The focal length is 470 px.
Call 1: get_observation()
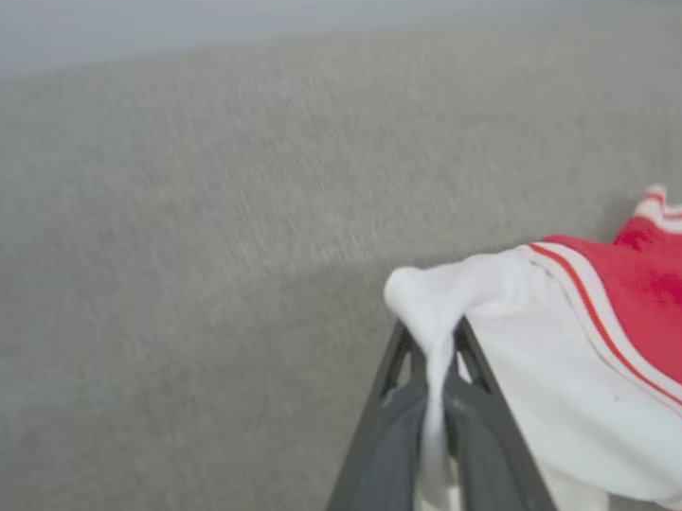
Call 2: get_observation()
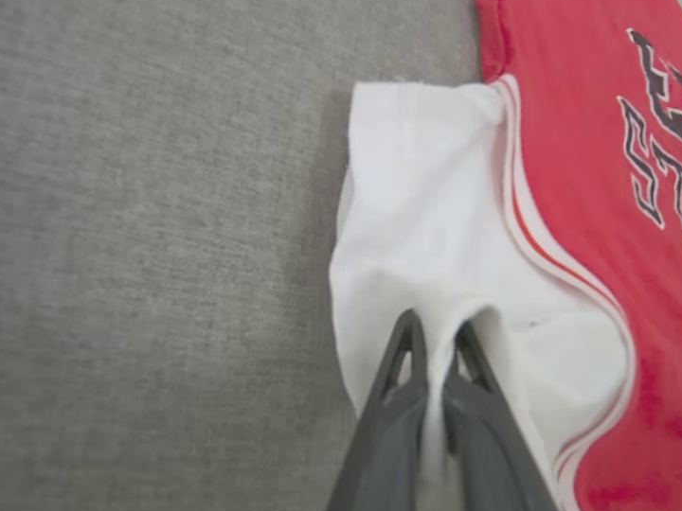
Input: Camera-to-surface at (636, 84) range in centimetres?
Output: 22.8 centimetres
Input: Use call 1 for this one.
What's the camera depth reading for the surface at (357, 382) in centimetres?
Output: 16.9 centimetres
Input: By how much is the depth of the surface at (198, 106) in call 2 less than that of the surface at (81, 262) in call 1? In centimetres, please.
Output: 6.5 centimetres
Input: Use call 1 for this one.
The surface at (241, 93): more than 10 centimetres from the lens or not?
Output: Yes
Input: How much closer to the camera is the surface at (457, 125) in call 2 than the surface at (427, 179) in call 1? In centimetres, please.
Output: 7.2 centimetres
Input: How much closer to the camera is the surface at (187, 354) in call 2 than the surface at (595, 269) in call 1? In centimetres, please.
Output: 5.1 centimetres
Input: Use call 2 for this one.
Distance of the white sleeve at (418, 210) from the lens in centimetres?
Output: 12.5 centimetres
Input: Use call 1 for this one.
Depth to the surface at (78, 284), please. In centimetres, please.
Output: 18.5 centimetres
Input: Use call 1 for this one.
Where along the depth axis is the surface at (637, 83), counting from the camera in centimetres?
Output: 25.5 centimetres
